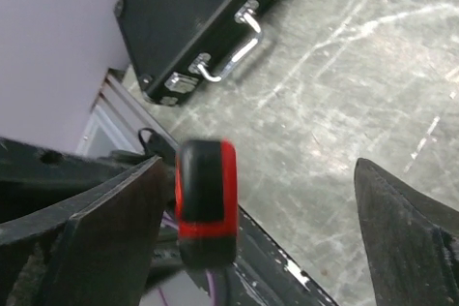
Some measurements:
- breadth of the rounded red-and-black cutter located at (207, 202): 0.6 inches
